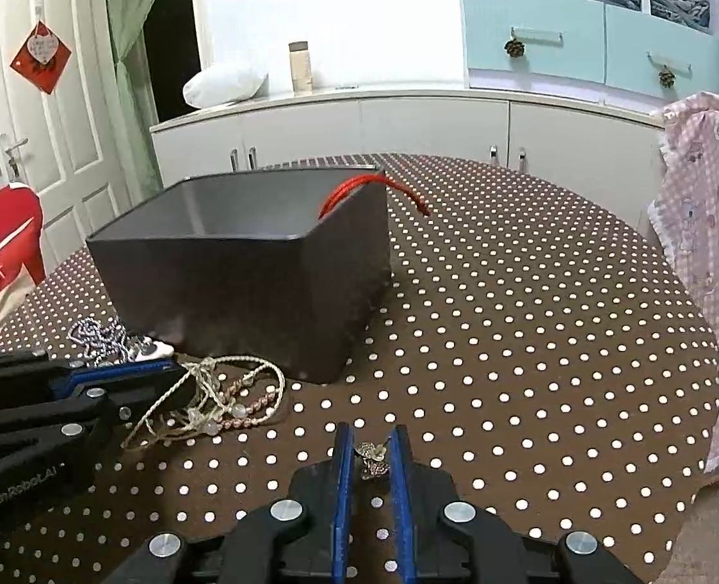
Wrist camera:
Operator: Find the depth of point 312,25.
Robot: Approximately 48.8 in.
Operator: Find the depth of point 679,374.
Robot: Approximately 5.5 in.
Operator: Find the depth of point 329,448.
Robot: Approximately 5.4 in.
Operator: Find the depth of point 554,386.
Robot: Approximately 5.9 in.
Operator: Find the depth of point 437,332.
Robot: Approximately 7.3 in.
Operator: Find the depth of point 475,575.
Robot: Approximately 2.1 in.
